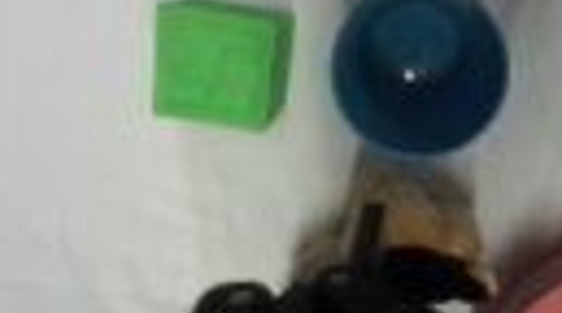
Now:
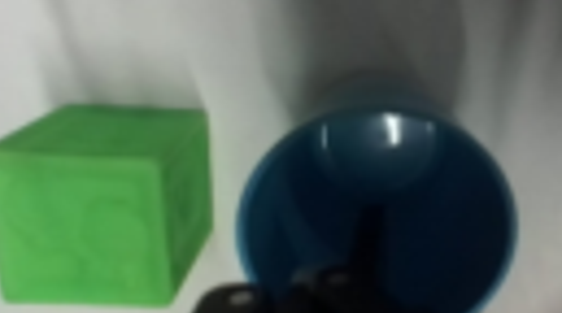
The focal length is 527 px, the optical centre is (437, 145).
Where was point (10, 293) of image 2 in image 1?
[158, 109]
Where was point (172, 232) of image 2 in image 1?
[271, 81]
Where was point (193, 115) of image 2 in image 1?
[285, 15]
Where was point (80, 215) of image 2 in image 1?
[215, 56]
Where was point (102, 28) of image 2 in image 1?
out of view
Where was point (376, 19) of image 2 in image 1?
out of view
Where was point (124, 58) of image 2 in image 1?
out of view
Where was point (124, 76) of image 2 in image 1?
out of view
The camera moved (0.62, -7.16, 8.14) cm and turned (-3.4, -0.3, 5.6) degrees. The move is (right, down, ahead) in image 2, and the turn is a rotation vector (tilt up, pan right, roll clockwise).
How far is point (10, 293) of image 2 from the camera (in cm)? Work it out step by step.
Match in image 1: (158, 109)
Lens distortion: small
Corrected for the turn = (158, 109) rotated by (3.4, 0.3, -5.6) degrees = (157, 105)
Disparity in y = 105 - 293 = -188 px
Pixels from centre = 105 - 145 = -40 px
Depth = (focal length · move down - pixels from centre · move ahead) / disparity = (527 · (-7.16) - (-40) · 8.14) / (-188) = (-3773.32 - (-325.6)) / (-188) = -3447.72 / (-188) = 18.3 cm
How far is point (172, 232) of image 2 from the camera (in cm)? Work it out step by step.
Match in image 1: (271, 81)
Lens distortion: small
Corrected for the turn = (271, 81) rotated by (3.4, 0.3, -5.6) degrees = (266, 66)
Disparity in y = 66 - 232 = -166 px
Pixels from centre = 66 - 145 = -79 px
Depth = (focal length · move down - pixels from centre · move ahead) / disparity = (527 · (-7.16) - (-79) · 8.14) / (-166) = (-3773.32 - (-643.06)) / (-166) = -3130.26 / (-166) = 18.9 cm
